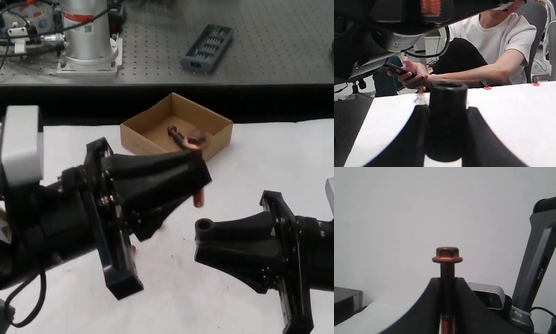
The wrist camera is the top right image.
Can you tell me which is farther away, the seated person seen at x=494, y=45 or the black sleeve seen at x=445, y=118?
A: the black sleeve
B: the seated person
B
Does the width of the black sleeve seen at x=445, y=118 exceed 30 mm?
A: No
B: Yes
A
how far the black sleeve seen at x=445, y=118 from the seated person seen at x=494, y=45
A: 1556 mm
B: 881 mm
B
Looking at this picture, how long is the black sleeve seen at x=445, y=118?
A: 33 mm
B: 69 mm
A
